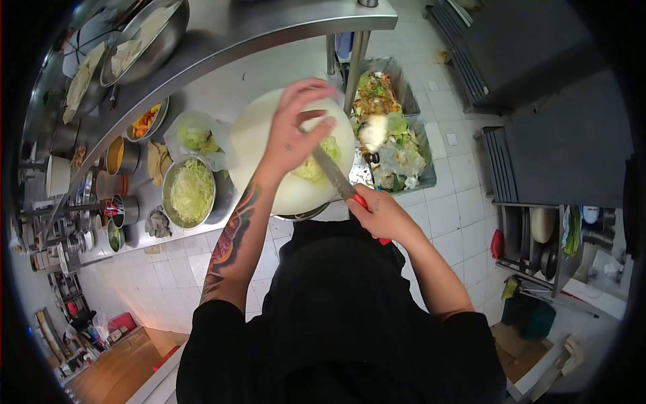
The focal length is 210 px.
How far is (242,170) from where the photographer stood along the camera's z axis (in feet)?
1.769

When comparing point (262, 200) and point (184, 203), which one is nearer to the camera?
point (262, 200)

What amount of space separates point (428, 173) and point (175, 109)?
3.846ft

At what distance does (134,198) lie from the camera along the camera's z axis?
0.655 m

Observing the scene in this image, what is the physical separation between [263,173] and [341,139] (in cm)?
26.5

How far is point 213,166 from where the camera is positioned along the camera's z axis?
1.807 ft

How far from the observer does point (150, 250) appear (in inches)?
47.40

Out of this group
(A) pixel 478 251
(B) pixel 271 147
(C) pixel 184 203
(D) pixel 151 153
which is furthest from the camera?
(A) pixel 478 251

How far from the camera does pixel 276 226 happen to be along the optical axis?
4.872 feet

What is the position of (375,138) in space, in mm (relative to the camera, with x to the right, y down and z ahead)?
(90, -122, 347)

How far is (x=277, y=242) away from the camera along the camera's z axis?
1.435 meters

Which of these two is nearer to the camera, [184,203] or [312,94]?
[312,94]

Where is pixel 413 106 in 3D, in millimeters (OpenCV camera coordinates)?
(419, -472, 829)

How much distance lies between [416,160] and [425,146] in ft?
0.296

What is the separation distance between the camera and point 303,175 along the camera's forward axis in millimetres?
493

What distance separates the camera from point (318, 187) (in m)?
0.535

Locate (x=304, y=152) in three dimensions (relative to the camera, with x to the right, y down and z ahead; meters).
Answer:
(-0.029, -0.082, 0.304)

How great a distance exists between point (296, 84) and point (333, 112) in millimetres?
243

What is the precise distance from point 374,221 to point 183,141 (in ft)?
2.117

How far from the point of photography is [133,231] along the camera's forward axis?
68.0cm

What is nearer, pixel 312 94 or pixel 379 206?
pixel 312 94

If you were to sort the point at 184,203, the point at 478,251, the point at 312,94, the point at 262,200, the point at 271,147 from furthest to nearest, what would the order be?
the point at 478,251, the point at 184,203, the point at 262,200, the point at 271,147, the point at 312,94

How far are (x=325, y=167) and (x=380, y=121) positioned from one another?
162 millimetres
